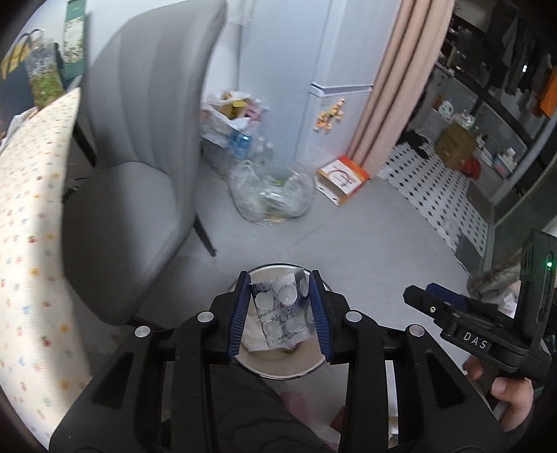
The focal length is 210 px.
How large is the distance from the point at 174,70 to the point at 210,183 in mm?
804

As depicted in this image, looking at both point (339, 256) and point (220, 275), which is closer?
point (220, 275)

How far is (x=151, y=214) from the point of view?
1.460ft

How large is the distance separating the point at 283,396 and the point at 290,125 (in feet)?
3.210

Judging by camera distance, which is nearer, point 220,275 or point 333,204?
point 220,275

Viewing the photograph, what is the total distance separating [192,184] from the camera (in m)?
0.412

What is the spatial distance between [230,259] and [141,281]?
0.524m

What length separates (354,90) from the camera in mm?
781

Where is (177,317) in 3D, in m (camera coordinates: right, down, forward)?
(-0.394, 0.366, 0.709)

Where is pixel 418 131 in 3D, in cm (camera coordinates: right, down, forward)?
(167.2, -108.9, 198.6)

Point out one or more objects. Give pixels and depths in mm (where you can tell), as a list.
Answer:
- dotted cloth (24, 223)
- round cream trash bin (279, 365): 437 mm
- silver pill blister pack (281, 310): 117 mm

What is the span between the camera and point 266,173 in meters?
0.916

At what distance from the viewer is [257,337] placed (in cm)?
12.2

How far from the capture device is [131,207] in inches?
17.55

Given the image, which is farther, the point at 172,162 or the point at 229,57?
the point at 229,57

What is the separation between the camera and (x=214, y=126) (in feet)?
2.813

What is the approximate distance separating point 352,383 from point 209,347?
0.049 meters

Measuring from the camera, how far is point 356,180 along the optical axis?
1.108 meters
